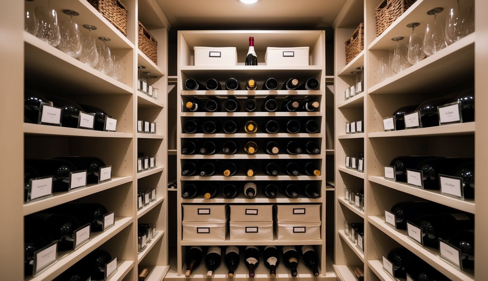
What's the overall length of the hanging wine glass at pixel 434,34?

0.6 ft.

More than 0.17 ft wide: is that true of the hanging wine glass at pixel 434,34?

Yes.

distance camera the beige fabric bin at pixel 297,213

6.0 ft.

